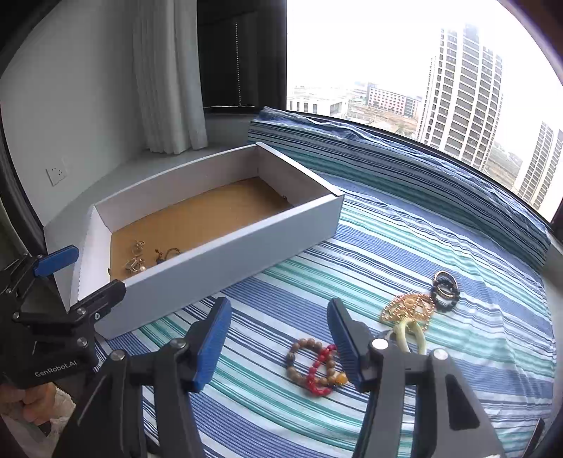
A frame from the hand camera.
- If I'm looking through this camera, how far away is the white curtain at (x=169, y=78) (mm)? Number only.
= 547
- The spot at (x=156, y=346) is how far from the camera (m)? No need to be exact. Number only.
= 0.27
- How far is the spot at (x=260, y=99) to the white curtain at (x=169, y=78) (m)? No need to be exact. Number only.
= 0.38
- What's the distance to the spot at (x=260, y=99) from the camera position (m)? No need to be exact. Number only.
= 0.73
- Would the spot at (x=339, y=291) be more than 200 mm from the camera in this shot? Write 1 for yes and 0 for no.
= 1
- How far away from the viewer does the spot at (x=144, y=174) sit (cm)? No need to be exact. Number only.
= 68
